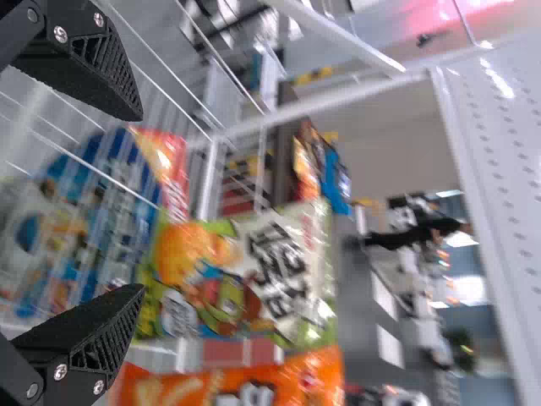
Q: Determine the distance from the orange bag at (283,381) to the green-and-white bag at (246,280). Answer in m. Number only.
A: 0.10
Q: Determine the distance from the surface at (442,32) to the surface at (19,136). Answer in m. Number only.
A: 2.15
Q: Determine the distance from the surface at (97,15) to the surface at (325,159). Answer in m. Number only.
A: 1.55
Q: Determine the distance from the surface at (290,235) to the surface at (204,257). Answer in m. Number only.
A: 0.09
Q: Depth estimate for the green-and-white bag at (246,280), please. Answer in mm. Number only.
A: 335
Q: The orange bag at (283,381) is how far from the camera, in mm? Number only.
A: 277
